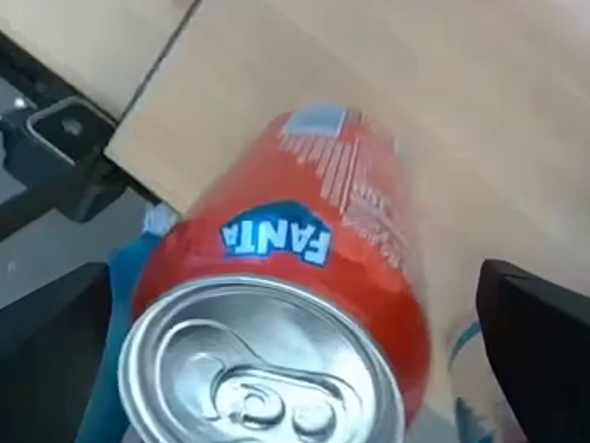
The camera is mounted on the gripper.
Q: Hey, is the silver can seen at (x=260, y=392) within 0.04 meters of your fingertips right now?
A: yes
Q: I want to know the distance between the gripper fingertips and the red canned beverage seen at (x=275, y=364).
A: 0.6 inches
